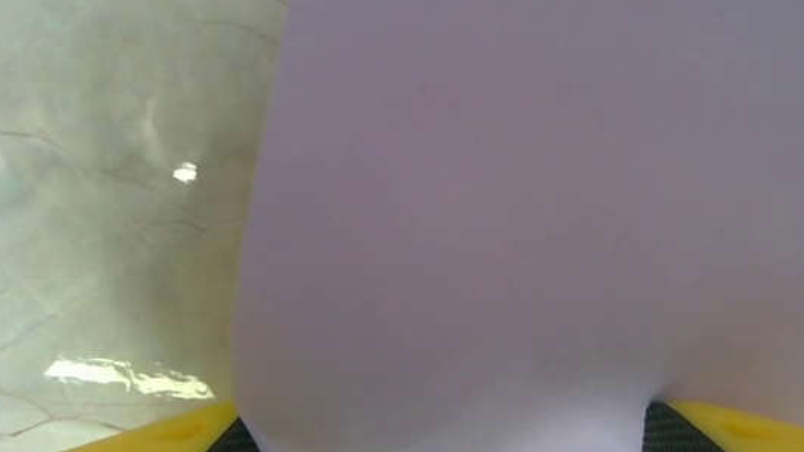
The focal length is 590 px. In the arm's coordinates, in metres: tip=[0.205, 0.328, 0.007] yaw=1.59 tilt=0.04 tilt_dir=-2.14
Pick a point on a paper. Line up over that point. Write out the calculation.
Paper: pixel (601, 154)
Going straight down, the gripper lands at: (461, 428)
Offset right in the image: about 0.018 m
Offset up in the image: about 0.047 m
Image right, in the arm's axes = (cos(yaw), sin(yaw)) = (cos(1.59), sin(1.59)) = (-0.019, 1.000)
Image up, in the arm's axes = (-sin(yaw), cos(yaw)) = (-1.000, -0.019)
Move = offset right * image right + offset up * image up = 0.018 * (-0.019, 1.000) + 0.047 * (-1.000, -0.019) = (-0.047, 0.017) m
Target = tip + move = (0.205, 0.328) + (-0.047, 0.017) = (0.158, 0.345) m
Length of the move = sqrt((-0.047)^2 + 0.017^2) = 0.050 m
Lined up to begin with (within 0.02 m)? 0.050 >= 0.02, so no
